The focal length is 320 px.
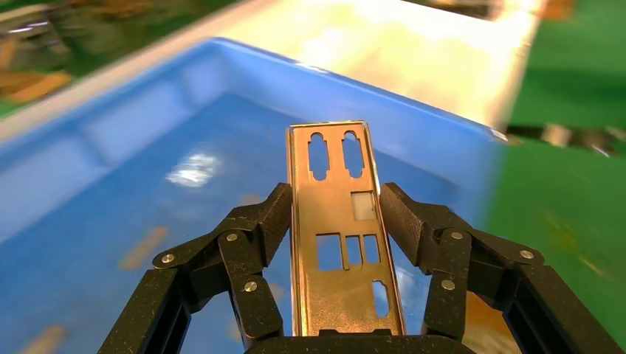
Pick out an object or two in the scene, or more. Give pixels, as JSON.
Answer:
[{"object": "plate", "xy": [339, 243]}]

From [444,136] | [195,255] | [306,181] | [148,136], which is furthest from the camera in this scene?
[148,136]

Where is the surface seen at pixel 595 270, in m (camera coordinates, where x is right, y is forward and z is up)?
(0.462, 0.522, -0.147)

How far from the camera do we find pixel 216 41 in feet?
1.30

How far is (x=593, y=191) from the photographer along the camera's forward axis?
634 millimetres

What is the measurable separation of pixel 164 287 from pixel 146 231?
0.23 m

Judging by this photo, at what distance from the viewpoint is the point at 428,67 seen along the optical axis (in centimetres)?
48.9

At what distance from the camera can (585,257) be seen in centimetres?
54.0

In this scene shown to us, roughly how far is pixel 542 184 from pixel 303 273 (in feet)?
2.31

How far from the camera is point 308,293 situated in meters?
0.15

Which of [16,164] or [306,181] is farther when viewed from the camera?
[16,164]

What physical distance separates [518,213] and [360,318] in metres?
0.61

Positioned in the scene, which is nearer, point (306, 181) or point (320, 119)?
point (306, 181)

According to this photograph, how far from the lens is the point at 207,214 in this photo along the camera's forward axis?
0.30 m

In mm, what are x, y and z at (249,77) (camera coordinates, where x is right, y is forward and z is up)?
(-81, 407, 131)

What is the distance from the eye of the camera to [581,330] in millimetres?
76

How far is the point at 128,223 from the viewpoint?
29.7cm

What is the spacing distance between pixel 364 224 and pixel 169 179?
9.68 inches
